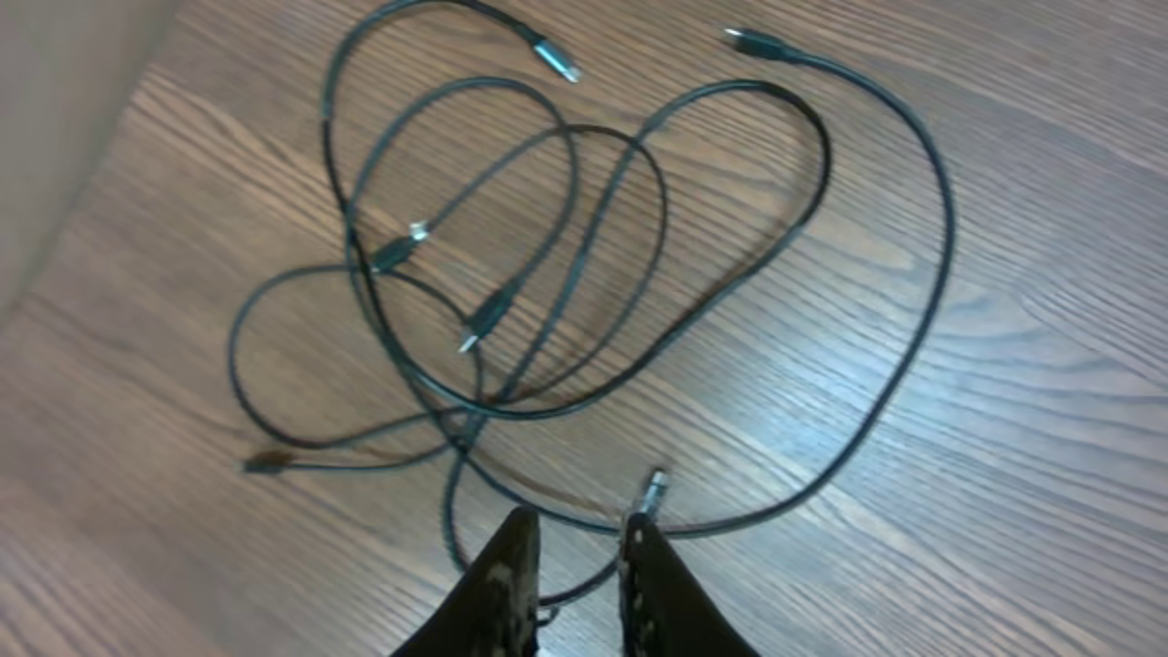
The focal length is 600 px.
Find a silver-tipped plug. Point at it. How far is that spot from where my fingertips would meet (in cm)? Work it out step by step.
Where the fingertips would meet: pixel (579, 539), depth: about 9.5 cm
Silver-tipped plug: pixel (550, 52), depth: about 33.5 cm
Forward = object depth - fingertip depth = 33.5 - 9.5 = 24.0 cm
Right of the fingertips: about -1.9 cm
Down from the fingertips: about -19.2 cm
Distance = sqrt(forward^2 + right^2 + down^2) = sqrt(24.0^2 + (-1.9)^2 + (-19.2)^2) = 30.8 cm
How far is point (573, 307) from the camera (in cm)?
33.2
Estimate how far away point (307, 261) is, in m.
0.361
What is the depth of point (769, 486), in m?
0.311
